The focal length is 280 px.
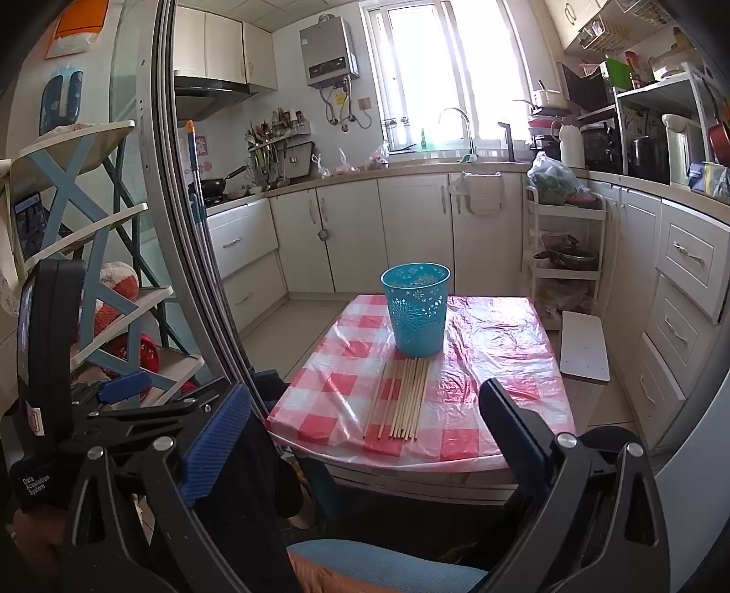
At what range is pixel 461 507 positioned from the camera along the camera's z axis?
0.57 m

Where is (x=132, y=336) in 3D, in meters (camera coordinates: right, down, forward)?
(-0.387, 0.052, 0.345)

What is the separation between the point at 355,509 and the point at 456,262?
122.9cm

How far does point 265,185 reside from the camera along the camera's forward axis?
197.9cm

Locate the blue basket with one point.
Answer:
(418, 314)

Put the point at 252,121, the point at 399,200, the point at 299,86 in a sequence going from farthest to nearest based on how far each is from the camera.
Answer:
1. the point at 252,121
2. the point at 299,86
3. the point at 399,200

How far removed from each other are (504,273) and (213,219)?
4.969 ft

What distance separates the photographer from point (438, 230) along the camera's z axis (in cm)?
137.2

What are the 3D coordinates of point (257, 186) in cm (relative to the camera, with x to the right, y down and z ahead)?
(-85.6, -94.9, 198.1)

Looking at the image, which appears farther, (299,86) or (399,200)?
(299,86)

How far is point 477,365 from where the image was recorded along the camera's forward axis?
1.630 ft

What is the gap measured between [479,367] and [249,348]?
1.30 meters

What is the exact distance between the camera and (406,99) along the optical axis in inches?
61.69

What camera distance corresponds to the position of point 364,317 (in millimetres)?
722

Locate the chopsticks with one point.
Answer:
[406,397]

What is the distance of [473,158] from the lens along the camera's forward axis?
1182 mm

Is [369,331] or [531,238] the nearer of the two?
[369,331]

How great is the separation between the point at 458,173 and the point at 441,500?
4.362 ft

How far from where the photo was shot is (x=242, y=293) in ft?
4.92
